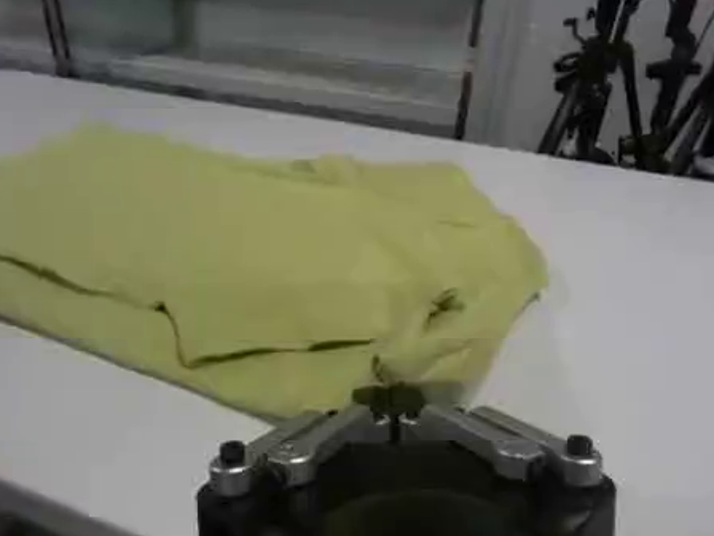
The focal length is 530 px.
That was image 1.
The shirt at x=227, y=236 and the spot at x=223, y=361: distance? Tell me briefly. The distance is about 15 centimetres.
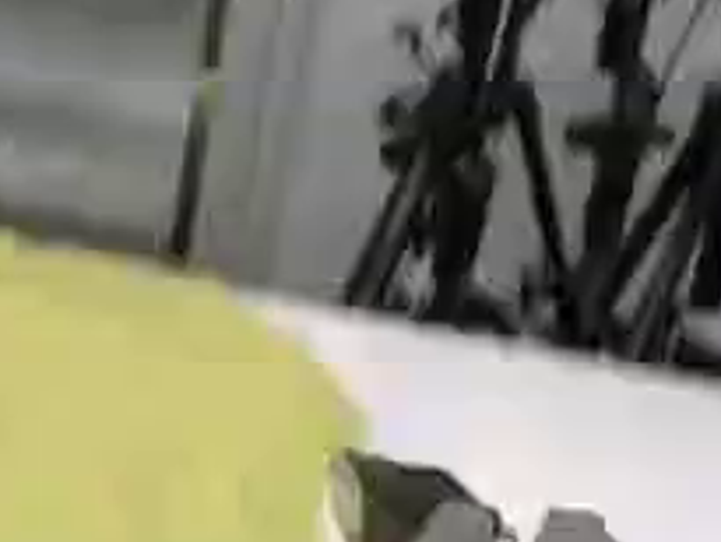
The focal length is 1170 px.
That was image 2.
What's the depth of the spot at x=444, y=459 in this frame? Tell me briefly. Close to 51 centimetres.
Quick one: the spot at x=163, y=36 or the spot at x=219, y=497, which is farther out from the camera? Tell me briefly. The spot at x=163, y=36 is further.
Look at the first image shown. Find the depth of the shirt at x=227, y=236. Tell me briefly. The camera is 41 centimetres from the shirt at x=227, y=236.
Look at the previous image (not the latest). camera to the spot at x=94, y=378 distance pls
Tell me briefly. Close to 27 centimetres.
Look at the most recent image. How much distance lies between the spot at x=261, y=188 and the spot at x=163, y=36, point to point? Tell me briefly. 25 centimetres
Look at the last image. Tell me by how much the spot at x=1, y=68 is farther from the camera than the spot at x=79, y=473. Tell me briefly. Estimated 103 centimetres.
